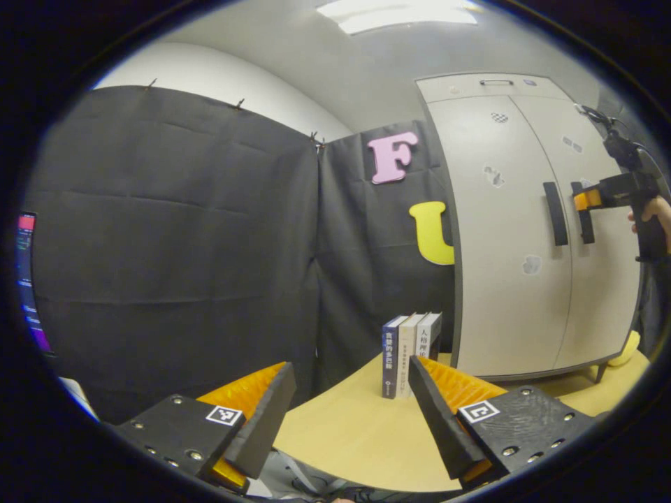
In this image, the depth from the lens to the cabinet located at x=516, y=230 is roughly 0.375 meters.
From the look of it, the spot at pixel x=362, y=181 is 1.261 meters from the camera.
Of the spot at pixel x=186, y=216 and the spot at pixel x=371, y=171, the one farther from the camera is the spot at pixel x=371, y=171.
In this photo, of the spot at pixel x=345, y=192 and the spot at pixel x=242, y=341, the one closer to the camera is the spot at pixel x=242, y=341.
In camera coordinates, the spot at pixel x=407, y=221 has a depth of 1.136 meters.
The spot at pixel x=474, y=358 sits 0.408 meters from the camera.
